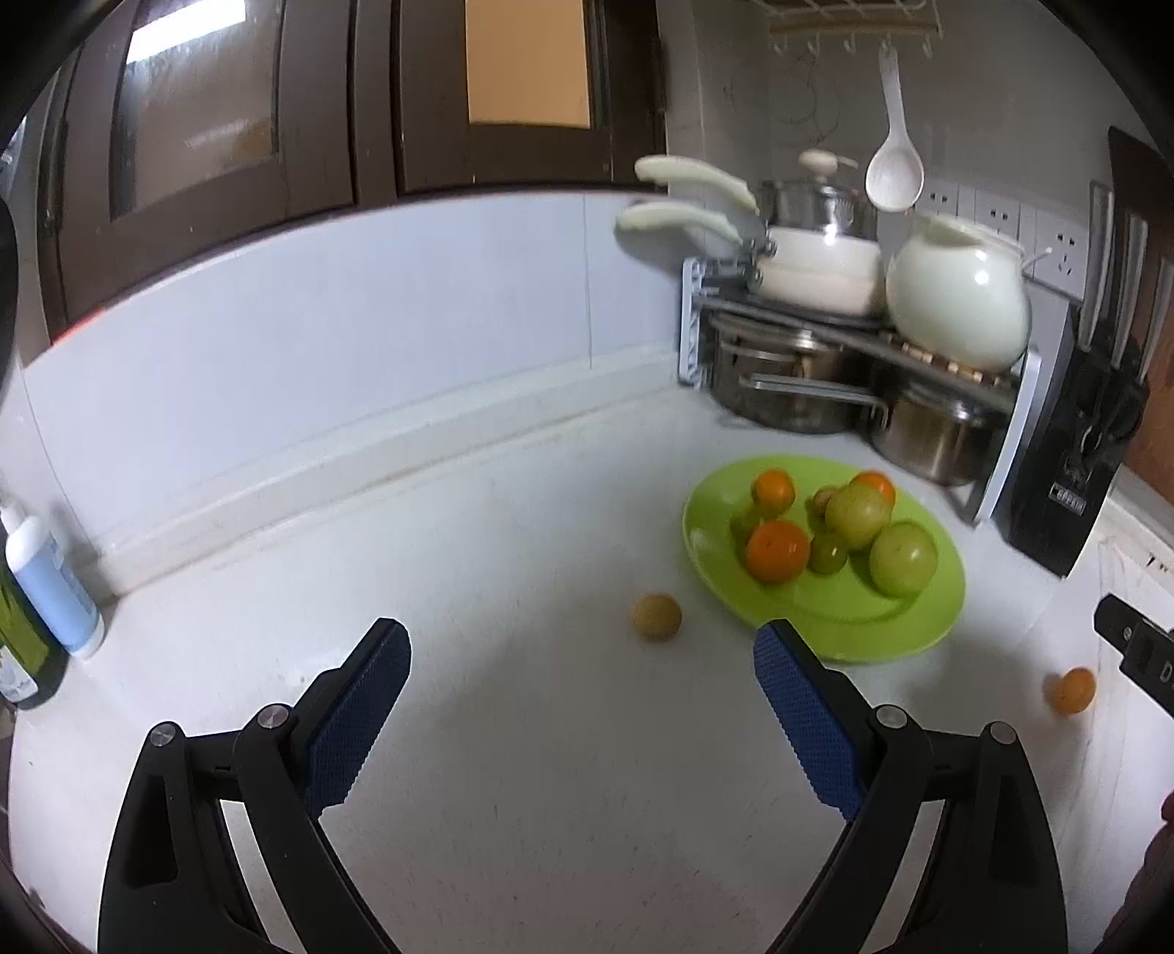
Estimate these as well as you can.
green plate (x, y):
<842, 616>
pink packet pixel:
Not in the image
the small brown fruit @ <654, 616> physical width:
2.9 centimeters
